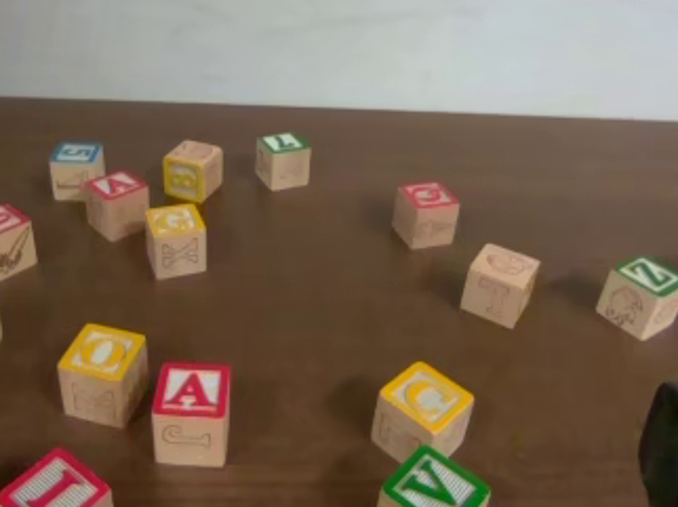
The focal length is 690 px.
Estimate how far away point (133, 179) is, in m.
0.44
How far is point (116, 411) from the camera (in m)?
0.30
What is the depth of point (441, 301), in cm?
39.4
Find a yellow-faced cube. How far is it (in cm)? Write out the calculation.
Location: (424, 404)
Edge pixels: (381, 390), (459, 444)
Apparent size = √((459 - 381)² + (444 - 390)²) = 95 px
Physical size ≈ 4.0 cm
Depth = focal length · physical size / apparent size = 690 · 4.0 / 95 = 29.1 cm
